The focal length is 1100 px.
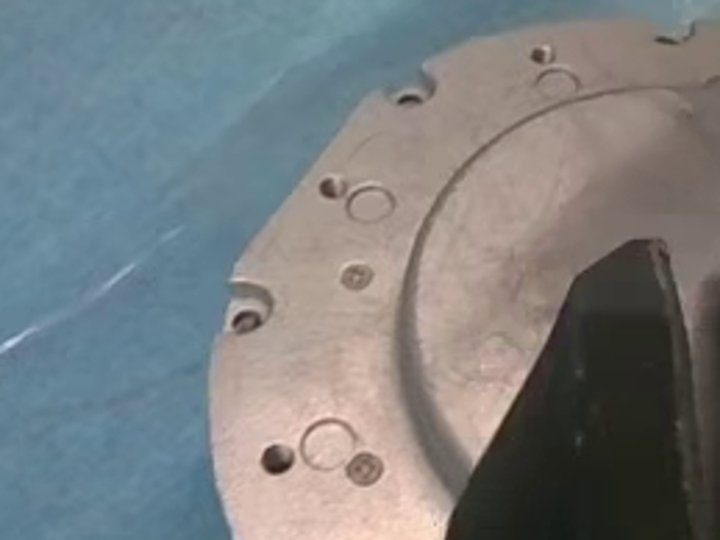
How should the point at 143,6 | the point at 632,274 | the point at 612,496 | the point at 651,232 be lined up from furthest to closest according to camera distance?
the point at 143,6 → the point at 651,232 → the point at 632,274 → the point at 612,496

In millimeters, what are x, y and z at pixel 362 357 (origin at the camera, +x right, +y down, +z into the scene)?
(1, 9, 111)

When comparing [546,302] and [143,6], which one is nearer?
[546,302]

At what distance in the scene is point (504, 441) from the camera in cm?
7.5

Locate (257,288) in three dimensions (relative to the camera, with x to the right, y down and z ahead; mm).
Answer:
(-10, 2, 118)

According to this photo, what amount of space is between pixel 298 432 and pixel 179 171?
0.270 ft

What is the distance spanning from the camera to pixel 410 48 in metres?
0.193

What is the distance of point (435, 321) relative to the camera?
0.108 m

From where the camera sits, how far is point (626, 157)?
0.118m

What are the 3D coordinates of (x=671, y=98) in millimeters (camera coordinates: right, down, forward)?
(36, -20, 123)

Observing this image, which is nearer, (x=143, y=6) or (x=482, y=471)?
(x=482, y=471)

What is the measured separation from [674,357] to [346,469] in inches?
1.55

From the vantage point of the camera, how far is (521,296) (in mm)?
109

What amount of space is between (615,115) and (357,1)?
9.1 cm

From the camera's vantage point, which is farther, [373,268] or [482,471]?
[373,268]

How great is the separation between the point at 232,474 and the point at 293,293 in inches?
0.78

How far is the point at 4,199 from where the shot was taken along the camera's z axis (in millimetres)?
180

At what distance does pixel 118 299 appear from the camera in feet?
0.545

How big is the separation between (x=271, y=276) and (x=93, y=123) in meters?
0.081

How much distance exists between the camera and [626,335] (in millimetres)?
77

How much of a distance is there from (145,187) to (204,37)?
3.5cm

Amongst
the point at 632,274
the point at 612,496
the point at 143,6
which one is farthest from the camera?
the point at 143,6

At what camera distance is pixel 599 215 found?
0.371 ft
